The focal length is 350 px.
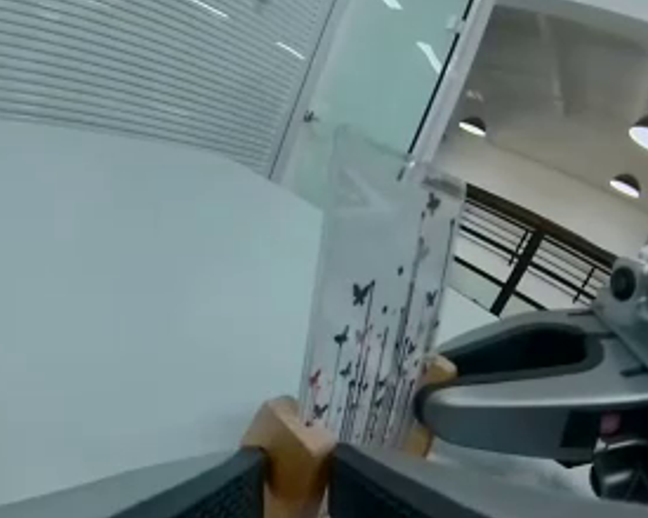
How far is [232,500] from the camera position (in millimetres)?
84

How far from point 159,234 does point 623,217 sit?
6253 millimetres

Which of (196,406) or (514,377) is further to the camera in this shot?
(196,406)

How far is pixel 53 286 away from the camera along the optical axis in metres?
0.21

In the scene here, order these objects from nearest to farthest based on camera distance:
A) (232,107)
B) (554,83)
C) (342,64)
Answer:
1. (232,107)
2. (342,64)
3. (554,83)

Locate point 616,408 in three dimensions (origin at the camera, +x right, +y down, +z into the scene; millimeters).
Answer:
(116, 57, 112)

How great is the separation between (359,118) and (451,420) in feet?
6.10

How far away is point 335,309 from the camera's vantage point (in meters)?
0.10

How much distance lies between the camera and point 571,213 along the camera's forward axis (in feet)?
15.78

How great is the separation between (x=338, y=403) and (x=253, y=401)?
0.327 feet

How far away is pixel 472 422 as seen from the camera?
0.437 feet

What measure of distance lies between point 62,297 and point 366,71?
1.78 meters

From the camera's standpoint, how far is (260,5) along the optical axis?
33.63 inches

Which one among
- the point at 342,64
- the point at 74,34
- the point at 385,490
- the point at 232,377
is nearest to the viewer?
the point at 385,490

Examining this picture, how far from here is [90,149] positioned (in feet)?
1.78

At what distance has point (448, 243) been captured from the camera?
5.30 inches

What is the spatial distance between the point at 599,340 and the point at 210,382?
0.21 m

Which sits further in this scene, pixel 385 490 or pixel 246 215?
pixel 246 215

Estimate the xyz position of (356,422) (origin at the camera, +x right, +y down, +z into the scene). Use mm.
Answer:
(12, 57, 116)

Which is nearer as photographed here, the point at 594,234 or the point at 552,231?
the point at 552,231

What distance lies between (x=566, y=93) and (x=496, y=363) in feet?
17.78

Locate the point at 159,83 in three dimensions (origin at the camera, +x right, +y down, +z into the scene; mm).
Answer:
(-395, -432, 769)

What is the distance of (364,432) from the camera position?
0.12 m
